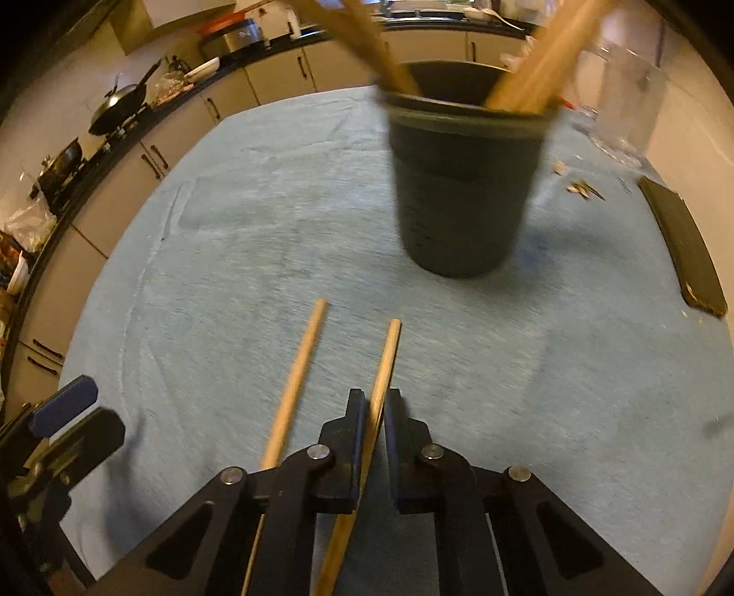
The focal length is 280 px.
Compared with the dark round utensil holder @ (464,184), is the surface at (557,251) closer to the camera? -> no
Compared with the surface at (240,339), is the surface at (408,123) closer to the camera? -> yes
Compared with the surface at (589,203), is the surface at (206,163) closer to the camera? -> no
